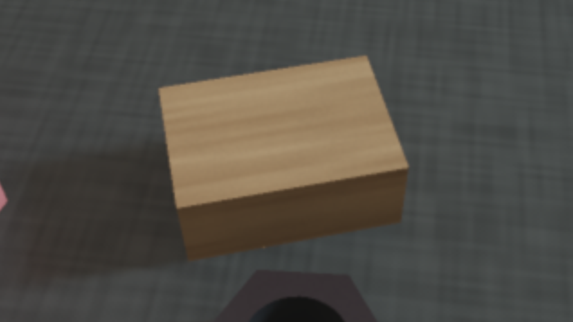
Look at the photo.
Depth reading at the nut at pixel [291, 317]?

I'd estimate 135 millimeters.

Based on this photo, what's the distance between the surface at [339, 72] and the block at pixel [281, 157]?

About 23 millimeters.

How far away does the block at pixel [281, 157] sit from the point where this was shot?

The block at pixel [281, 157] sits about 144 millimeters away.

